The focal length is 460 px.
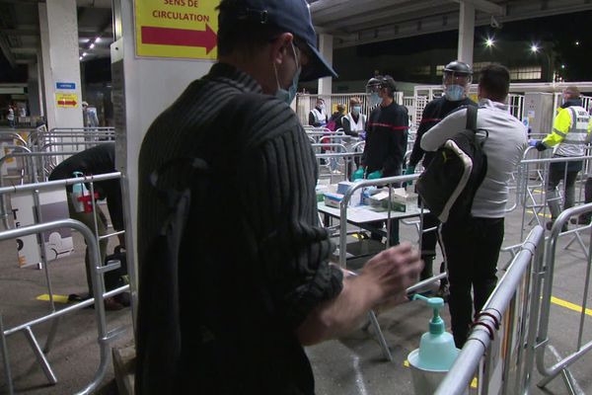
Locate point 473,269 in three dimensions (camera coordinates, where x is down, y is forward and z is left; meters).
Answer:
(0.44, 2.84, -1.08)

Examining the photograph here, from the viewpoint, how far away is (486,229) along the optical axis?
278 centimetres

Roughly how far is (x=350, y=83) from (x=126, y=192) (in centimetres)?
3023

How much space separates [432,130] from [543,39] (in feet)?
82.4

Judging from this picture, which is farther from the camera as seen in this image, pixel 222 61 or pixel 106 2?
pixel 106 2

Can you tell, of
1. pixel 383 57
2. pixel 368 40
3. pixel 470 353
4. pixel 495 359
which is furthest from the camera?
pixel 383 57

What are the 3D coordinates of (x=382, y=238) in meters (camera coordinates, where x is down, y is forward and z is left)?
(0.48, 5.39, -1.00)

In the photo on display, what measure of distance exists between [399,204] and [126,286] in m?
2.30

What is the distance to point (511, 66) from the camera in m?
29.6

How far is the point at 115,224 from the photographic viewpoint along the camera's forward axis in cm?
430

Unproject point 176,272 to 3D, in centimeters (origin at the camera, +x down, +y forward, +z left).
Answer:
(14, 88, 23)

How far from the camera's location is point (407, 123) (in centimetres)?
501

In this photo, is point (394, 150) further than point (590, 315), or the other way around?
point (394, 150)

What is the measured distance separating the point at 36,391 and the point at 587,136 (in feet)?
24.6

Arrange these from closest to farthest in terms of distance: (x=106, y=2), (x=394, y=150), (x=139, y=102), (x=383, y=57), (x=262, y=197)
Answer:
(x=262, y=197), (x=139, y=102), (x=394, y=150), (x=106, y=2), (x=383, y=57)

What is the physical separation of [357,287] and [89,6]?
1744 cm

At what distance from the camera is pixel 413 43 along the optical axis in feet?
85.4

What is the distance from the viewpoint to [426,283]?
3664 millimetres

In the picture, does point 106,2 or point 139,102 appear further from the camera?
point 106,2

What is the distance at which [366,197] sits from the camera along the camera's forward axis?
4.20m

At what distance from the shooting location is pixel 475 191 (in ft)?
9.07

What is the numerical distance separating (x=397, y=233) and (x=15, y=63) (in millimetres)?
44946

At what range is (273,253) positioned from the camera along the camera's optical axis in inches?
33.6
